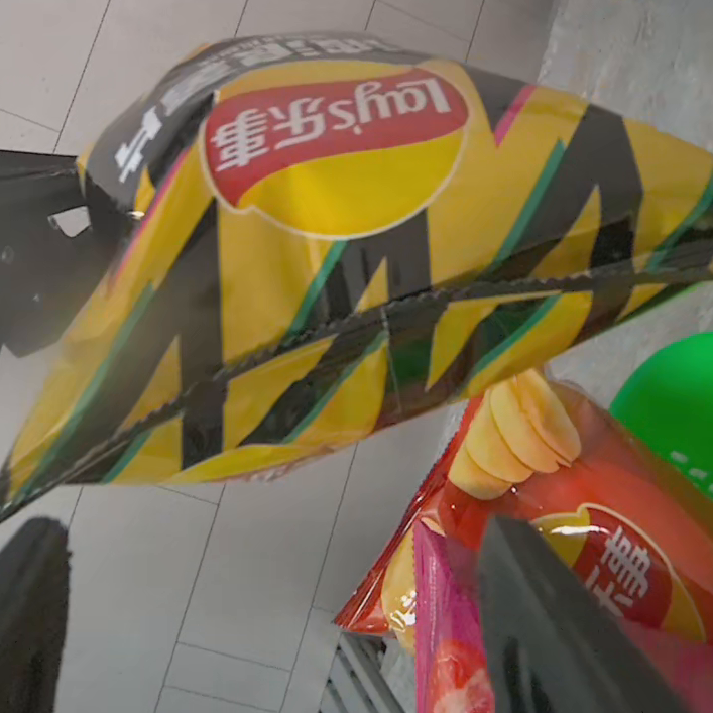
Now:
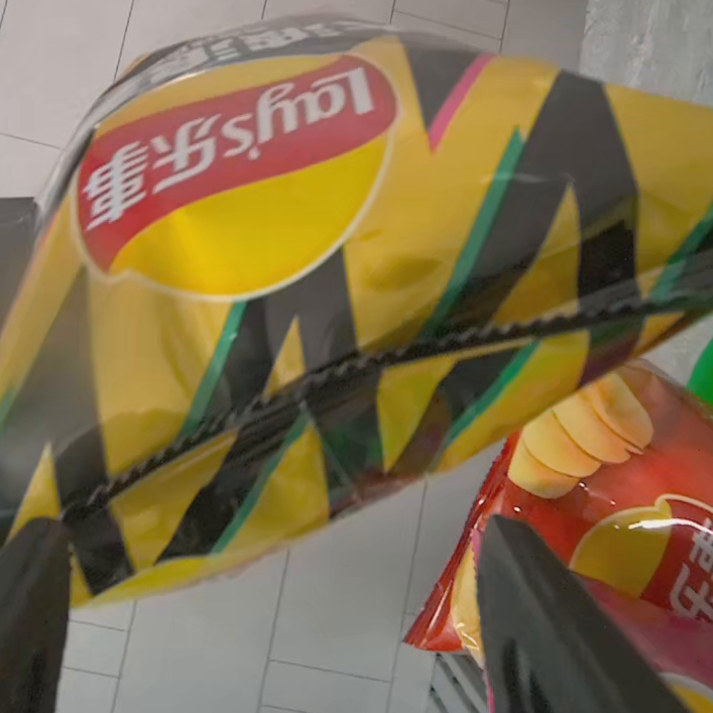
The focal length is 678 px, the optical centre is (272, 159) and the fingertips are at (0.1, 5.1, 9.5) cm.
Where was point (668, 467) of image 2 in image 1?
[590, 480]
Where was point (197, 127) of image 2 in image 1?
[306, 104]
